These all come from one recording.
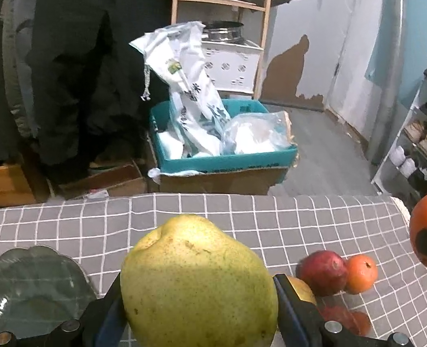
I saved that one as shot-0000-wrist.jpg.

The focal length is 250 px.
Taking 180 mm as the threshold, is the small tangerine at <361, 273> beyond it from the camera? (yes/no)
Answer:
Yes.
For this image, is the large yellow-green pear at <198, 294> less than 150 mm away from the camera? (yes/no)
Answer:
Yes.
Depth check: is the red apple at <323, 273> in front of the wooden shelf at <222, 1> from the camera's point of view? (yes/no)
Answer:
Yes.
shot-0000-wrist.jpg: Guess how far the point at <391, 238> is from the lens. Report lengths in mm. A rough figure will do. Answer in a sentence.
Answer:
It's about 421 mm away.
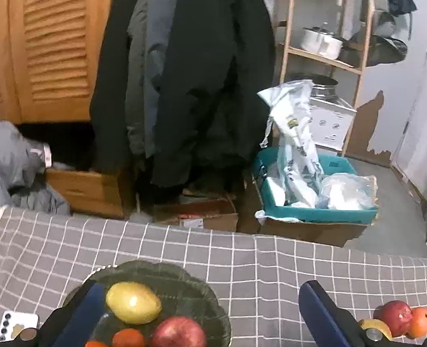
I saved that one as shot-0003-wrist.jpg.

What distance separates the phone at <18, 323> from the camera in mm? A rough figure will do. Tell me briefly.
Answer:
Approximately 249 mm.
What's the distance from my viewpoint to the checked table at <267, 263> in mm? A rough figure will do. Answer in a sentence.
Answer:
It's 403 mm away.
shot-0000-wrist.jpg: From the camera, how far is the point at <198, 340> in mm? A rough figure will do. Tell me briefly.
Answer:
Close to 68 mm.
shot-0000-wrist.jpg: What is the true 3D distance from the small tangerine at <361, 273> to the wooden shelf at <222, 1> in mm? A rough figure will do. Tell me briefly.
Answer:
About 794 mm, straight-line.
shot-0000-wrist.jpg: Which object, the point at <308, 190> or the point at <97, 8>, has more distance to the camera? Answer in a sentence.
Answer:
That would be the point at <308, 190>.
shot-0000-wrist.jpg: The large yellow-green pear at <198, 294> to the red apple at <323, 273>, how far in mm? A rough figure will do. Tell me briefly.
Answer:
Looks like 298 mm.
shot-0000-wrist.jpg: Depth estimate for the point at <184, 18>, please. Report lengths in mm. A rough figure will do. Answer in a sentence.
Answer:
The depth is 894 mm.
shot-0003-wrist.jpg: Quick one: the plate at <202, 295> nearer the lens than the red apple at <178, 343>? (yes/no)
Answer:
No.
